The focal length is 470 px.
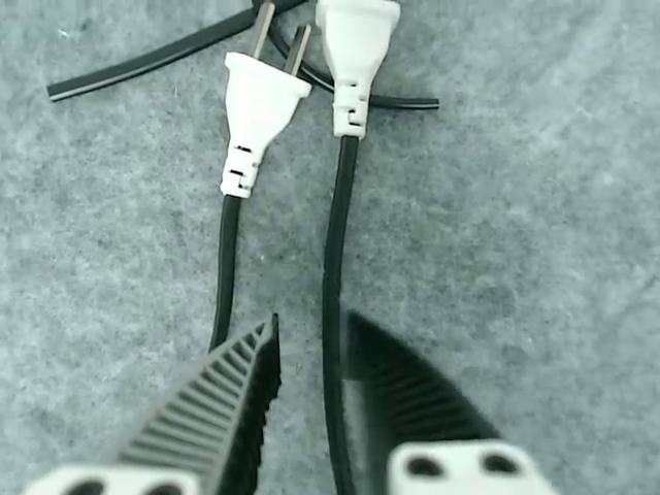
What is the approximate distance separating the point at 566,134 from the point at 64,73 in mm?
128

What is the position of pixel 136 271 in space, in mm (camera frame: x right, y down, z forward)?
(-47, 7, 122)

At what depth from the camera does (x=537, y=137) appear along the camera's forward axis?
119 mm

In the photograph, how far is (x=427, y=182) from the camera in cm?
12.1

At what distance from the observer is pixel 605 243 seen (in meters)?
0.123

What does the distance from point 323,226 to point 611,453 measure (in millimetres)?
102

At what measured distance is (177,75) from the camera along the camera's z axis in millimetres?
119

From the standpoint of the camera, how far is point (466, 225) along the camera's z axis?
12.3 centimetres

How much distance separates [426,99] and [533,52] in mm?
29

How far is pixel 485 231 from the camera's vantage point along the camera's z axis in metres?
0.123

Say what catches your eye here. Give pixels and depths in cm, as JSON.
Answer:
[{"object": "table", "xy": [536, 268], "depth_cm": 12.5}, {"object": "plug", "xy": [260, 108], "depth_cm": 11.3}]

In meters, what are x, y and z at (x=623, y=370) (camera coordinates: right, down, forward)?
(0.083, 0.035, 0.128)

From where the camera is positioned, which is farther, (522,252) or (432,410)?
(522,252)

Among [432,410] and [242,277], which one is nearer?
[432,410]

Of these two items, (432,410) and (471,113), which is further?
(471,113)

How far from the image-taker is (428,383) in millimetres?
92

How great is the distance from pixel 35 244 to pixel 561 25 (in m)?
0.143

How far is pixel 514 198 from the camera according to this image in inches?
4.76
